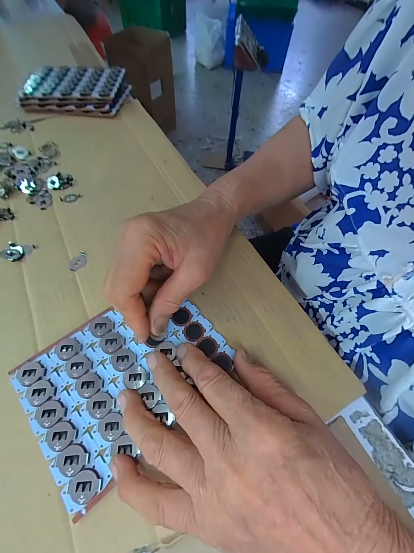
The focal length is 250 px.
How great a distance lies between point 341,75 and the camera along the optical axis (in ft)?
0.842

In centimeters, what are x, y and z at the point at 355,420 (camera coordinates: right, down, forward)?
(11.5, 11.2, 19.2)

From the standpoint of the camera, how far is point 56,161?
33.7 cm

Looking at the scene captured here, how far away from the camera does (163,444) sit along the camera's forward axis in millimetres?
144

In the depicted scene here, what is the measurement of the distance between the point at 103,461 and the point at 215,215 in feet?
0.639

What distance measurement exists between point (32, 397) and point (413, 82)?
0.361m

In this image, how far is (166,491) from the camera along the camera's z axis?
142 mm

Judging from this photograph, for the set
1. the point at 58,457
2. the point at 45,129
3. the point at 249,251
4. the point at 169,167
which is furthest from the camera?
the point at 45,129

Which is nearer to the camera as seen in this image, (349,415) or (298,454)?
(298,454)

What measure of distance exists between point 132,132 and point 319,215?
0.309 meters

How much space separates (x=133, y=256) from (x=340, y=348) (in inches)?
8.12

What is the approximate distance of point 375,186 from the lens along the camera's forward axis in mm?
216

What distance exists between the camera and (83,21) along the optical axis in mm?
1452

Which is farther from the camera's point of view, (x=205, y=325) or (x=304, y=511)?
(x=205, y=325)

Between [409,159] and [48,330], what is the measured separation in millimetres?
326

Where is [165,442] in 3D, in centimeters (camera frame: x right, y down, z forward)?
(-2.4, 9.8, 14.5)

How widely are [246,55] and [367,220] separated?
3.576ft

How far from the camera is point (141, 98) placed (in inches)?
61.56

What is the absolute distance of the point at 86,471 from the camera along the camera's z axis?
164 mm

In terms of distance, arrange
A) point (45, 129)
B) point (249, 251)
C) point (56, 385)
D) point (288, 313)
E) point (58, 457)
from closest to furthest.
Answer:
point (58, 457) → point (56, 385) → point (288, 313) → point (249, 251) → point (45, 129)

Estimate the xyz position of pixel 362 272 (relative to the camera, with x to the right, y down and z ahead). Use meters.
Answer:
(0.140, -0.004, 0.222)

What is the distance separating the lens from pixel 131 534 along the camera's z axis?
155 mm
